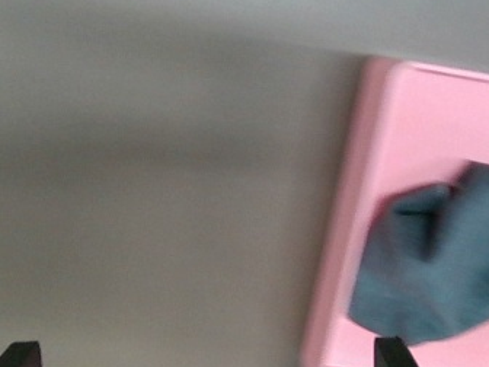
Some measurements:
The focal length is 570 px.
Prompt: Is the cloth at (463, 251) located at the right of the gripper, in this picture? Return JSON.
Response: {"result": true}

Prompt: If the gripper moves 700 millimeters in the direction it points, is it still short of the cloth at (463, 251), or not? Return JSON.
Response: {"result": false}

